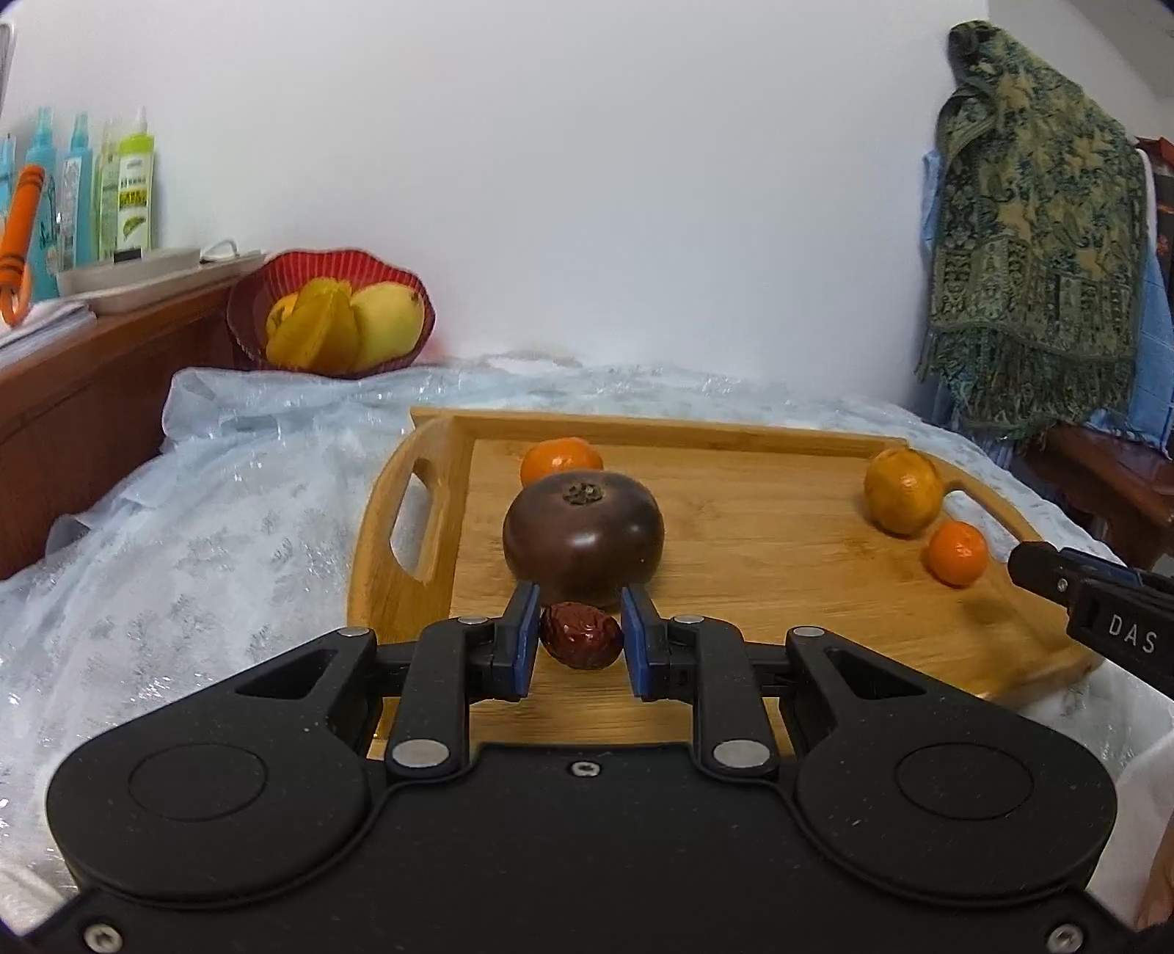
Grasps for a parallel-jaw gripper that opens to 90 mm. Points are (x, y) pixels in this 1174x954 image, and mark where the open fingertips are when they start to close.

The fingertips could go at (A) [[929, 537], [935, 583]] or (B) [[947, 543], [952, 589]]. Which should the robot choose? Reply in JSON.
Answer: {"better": "B", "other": "slips"}

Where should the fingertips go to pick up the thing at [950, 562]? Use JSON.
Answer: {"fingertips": [[914, 558], [992, 572]]}

